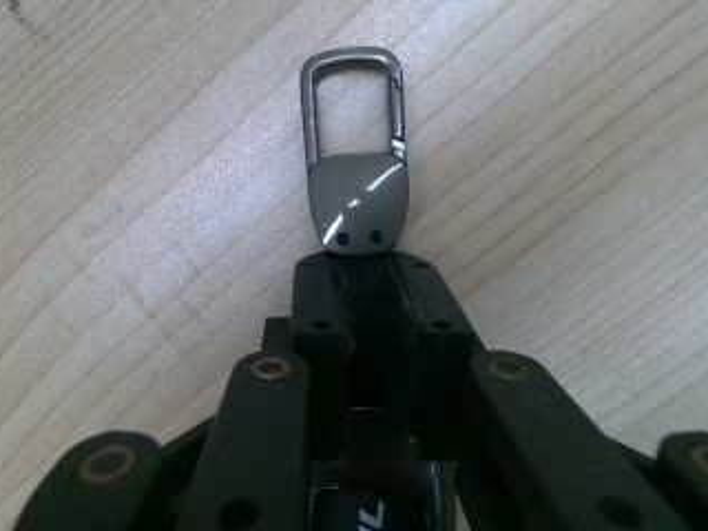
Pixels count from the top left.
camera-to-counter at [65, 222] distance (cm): 10.8
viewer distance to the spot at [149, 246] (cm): 10.9
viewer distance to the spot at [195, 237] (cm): 10.9
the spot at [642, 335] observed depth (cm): 11.5
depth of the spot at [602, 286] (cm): 11.3
